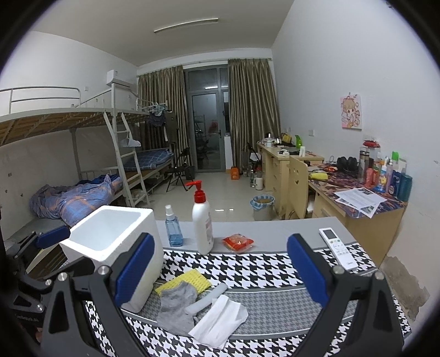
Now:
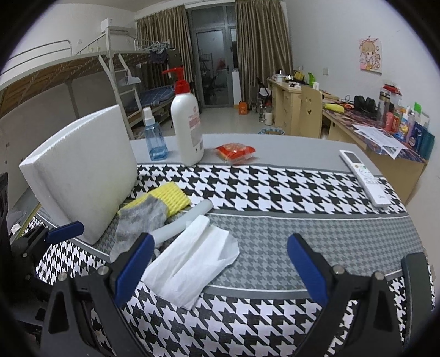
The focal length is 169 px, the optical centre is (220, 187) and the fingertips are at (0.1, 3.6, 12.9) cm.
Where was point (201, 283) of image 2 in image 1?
[227, 333]
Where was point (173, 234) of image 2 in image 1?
[203, 307]
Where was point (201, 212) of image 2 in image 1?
[220, 292]
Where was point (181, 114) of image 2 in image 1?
[200, 219]
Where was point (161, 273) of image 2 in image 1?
[203, 330]
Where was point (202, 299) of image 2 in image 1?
[228, 342]
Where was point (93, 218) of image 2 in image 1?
[137, 296]
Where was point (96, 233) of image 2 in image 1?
[140, 305]
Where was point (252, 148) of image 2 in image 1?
[251, 240]
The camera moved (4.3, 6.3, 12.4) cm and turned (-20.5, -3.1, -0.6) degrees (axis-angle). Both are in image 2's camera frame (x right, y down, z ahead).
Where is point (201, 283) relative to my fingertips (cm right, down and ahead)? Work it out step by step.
Same point in image 1: (227, 333)
Lens distortion: too large to triangulate
Depth ≈ 15.3 cm
Right of the camera ≈ -2.0 cm
Down from the camera ≈ 9.9 cm
From the fingertips = (right, down, depth) - fingertips = (-2.0, 9.9, 15.3) - (0.1, 3.6, 12.9) = (-2.1, 6.3, 2.4) cm
Between the fingers? no
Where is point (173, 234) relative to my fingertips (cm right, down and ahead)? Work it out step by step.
Same point in image 1: (203, 307)
Lens distortion: large, but it mostly cancels out here
Corrected for the turn = (203, 307) rotated by (20.5, 3.1, 0.6) degrees = (213, 232)
Disparity in x = 213 - 173 = 40 px
Pixels from centre = 213 - 220 = -7 px
Depth = (focal length * move right - pixels from centre * move ahead) / disparity = (169 * 4.3 - (-7) * 12.4) / 40 = (726.7 - (-86.8)) / 40 = 813.5 / 40 = 20.3 cm
Right of the camera ≈ -6.1 cm
Down from the camera ≈ 6.1 cm
From the fingertips = (right, down, depth) - fingertips = (-6.1, 6.1, 20.3) - (0.1, 3.6, 12.9) = (-6.2, 2.5, 7.4) cm
Between the fingers? no
